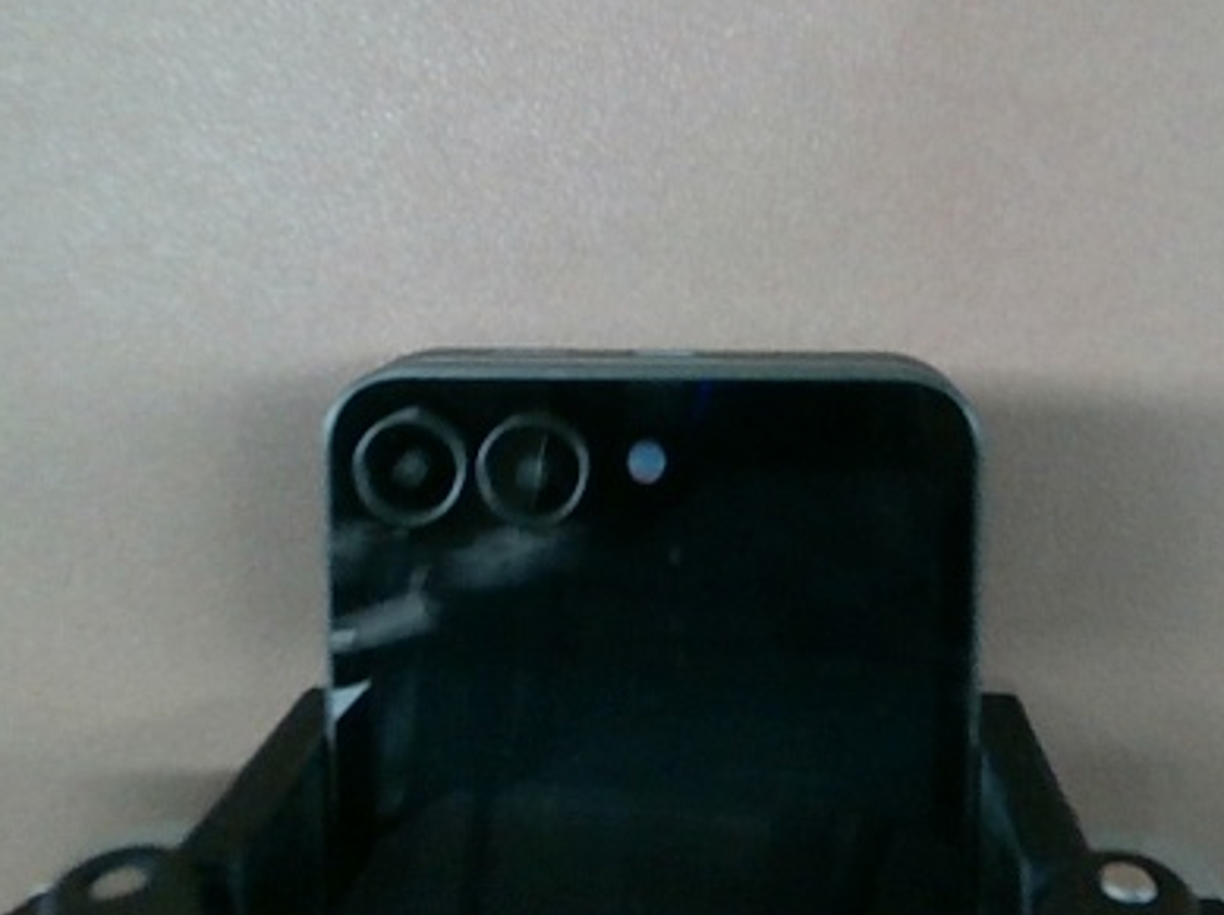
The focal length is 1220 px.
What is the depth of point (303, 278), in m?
0.15
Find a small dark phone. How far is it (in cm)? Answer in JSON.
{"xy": [656, 592], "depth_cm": 12.9}
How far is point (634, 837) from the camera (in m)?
0.13
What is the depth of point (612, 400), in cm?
12.7
